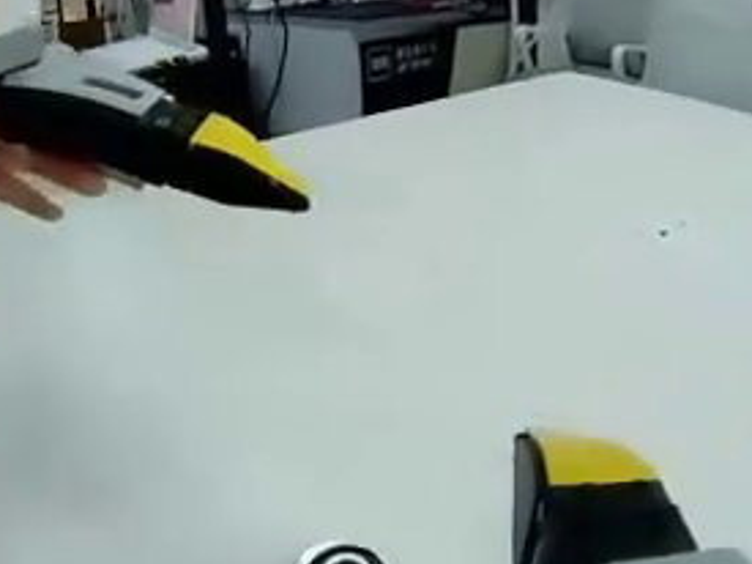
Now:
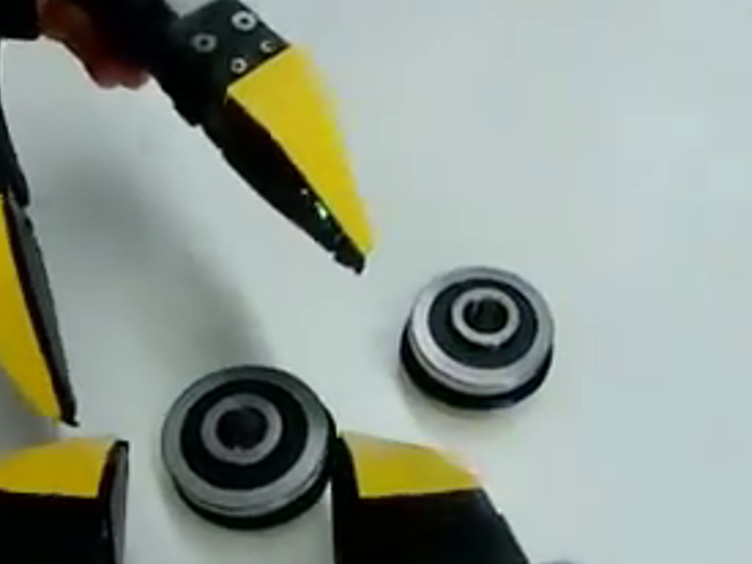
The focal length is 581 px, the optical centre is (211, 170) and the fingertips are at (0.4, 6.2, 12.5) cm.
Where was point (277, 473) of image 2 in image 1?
out of view
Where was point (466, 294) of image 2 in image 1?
[332, 558]
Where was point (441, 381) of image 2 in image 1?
out of view
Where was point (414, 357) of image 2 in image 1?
out of view
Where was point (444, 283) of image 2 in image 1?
[317, 551]
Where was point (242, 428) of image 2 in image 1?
out of view
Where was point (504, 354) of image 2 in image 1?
out of view
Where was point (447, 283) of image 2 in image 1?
[319, 551]
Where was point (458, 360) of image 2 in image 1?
out of view
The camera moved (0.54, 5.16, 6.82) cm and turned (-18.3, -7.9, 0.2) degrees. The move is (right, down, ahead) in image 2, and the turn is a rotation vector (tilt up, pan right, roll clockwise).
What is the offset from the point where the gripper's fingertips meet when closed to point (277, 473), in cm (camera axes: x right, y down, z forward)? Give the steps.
Match in image 1: out of view, so can't triangulate
Depth ~ 12.2 cm
Right of the camera ~ 1.5 cm
Down from the camera ~ 7.1 cm
From the fingertips = (right, down, depth) - fingertips = (1.5, 7.1, 12.2) - (0.4, 6.2, 12.5) = (1.1, 0.9, -0.3) cm
Between the fingers? yes
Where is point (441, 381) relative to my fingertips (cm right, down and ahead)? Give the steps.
Match in image 1: out of view, so can't triangulate
Depth ~ 13.5 cm
Right of the camera ~ 5.9 cm
Down from the camera ~ 5.5 cm
From the fingertips = (right, down, depth) - fingertips = (5.9, 5.5, 13.5) - (0.4, 6.2, 12.5) = (5.5, -0.7, 1.0) cm
Between the fingers? no
